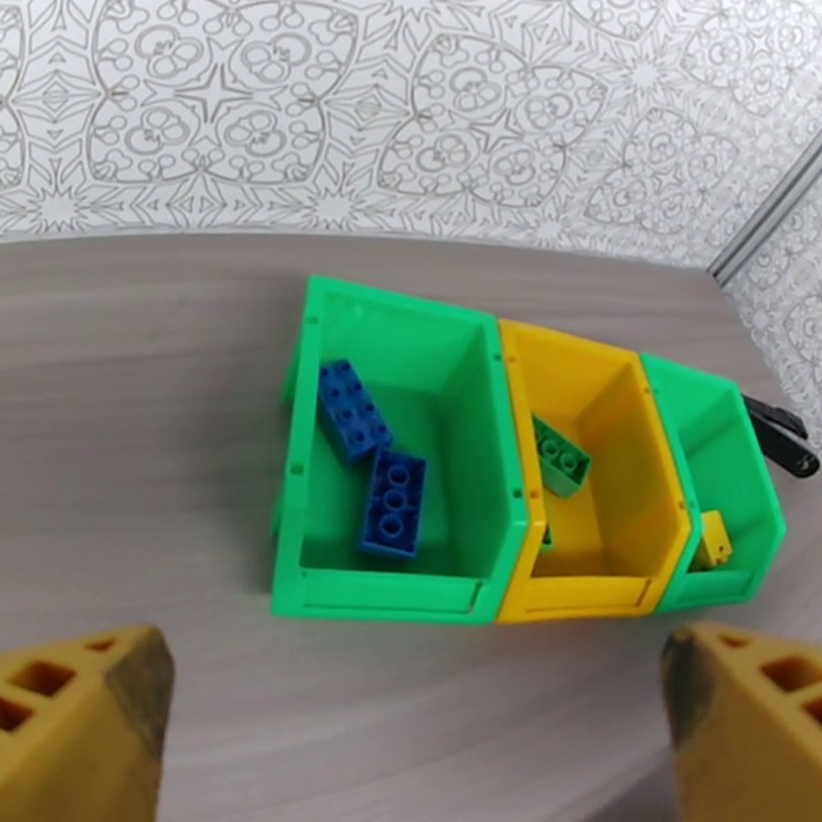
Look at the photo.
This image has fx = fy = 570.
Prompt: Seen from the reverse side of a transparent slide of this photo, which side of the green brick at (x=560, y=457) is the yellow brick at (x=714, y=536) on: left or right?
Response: left

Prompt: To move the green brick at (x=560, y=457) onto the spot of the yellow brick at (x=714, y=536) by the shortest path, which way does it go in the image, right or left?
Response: right

